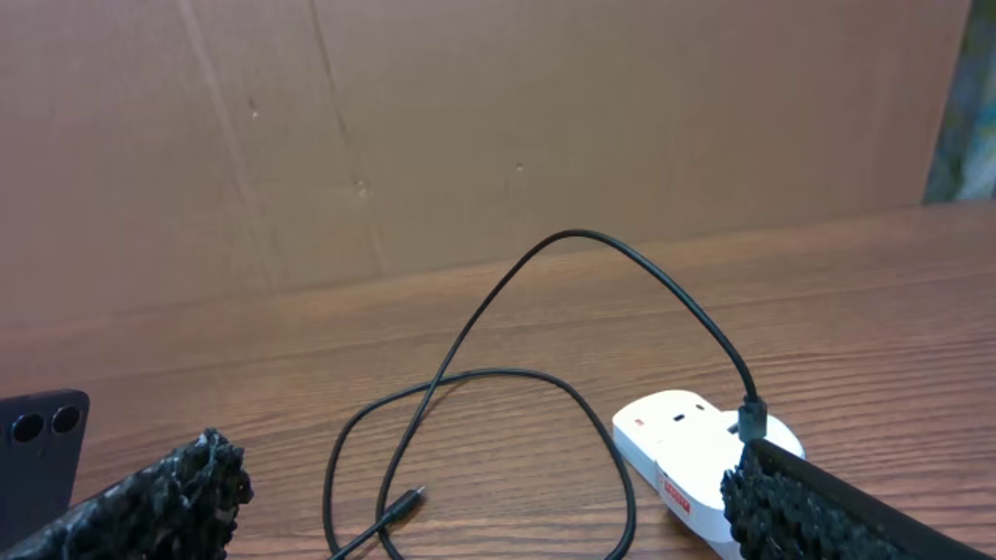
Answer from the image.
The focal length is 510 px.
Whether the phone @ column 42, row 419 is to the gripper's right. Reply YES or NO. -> NO
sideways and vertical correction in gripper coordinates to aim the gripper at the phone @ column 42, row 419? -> 21.0cm left, 8.5cm down
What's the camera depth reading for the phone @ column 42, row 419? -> ~23.2cm
